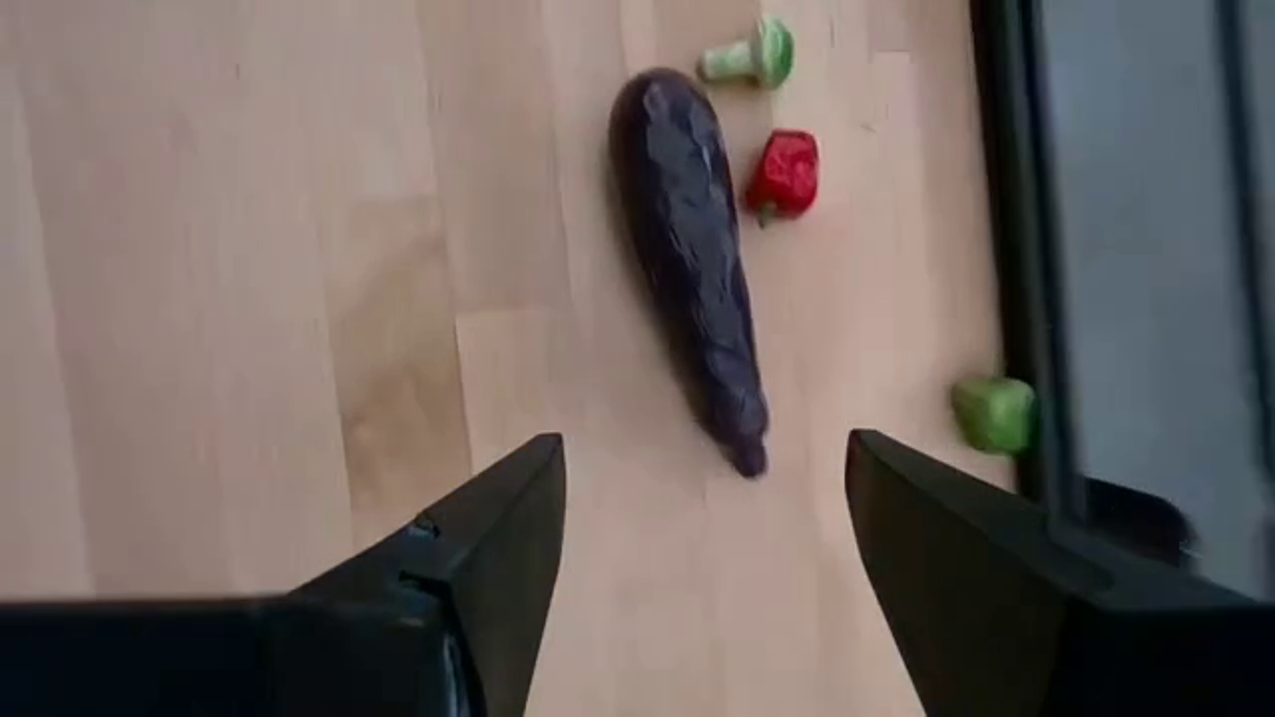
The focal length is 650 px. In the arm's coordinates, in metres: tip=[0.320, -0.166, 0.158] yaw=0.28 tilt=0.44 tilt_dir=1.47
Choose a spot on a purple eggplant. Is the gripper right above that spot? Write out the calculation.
Purple eggplant: pixel (692, 259)
Where the gripper would land: (592, 423)
Gap right in the picture: about 0.031 m
Gap up in the picture: about 0.061 m
Picture right, in the arm's axes = (cos(yaw), sin(yaw)) = (cos(0.28), sin(0.28)) = (0.961, 0.276)
Picture up, in the arm's axes = (-sin(yaw), cos(yaw)) = (-0.276, 0.961)
Move = gap right * picture right + gap up * picture up = 0.031 * (0.961, 0.276) + 0.061 * (-0.276, 0.961) = (0.013, 0.067) m
Goal = tip + move = (0.320, -0.166) + (0.013, 0.067) = (0.333, -0.099) m
Distance to move = sqrt(0.013^2 + 0.067^2) = 0.068 m
Lined up (within 0.02 m)? 0.068 >= 0.02, so no
